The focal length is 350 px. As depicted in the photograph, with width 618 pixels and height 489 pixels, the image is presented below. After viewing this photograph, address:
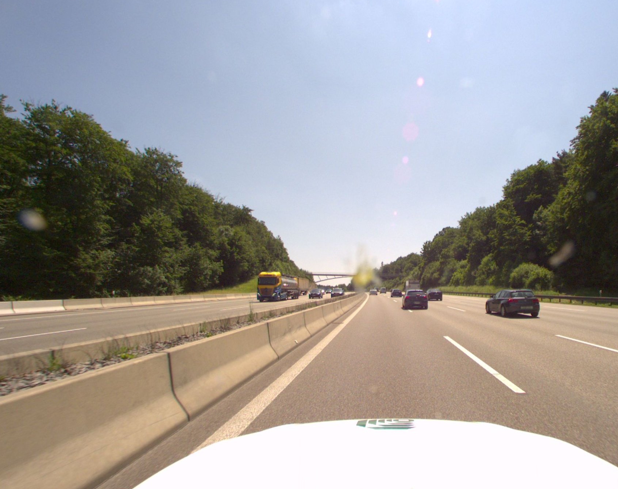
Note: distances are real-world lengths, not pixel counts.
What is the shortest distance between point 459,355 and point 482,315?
40.0 feet

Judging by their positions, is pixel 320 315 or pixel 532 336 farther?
pixel 320 315

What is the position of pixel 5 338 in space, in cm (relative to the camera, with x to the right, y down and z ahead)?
(-518, 170, 730)

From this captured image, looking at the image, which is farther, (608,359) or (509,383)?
(608,359)

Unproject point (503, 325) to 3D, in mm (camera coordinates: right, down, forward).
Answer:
(7576, 3094, 12377)

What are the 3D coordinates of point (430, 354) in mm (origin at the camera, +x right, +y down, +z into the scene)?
(2757, 2458, 7457)

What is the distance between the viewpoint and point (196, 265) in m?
74.3

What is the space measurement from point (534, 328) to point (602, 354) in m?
5.13

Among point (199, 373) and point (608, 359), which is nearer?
point (199, 373)

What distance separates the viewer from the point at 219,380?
528 centimetres

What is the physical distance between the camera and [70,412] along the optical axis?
311 centimetres

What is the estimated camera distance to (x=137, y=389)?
380 centimetres

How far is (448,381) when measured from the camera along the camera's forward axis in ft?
17.2

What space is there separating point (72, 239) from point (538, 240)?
2969 inches

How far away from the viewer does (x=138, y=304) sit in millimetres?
37768

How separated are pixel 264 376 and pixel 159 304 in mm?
36410

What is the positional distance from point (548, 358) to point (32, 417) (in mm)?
7826

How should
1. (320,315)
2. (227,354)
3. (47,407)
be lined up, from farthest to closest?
(320,315)
(227,354)
(47,407)

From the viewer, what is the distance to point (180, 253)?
74808mm

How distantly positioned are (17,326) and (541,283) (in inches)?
2170

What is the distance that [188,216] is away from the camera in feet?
264

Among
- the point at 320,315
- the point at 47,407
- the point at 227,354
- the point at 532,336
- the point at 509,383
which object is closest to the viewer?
the point at 47,407

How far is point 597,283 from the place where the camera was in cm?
4395
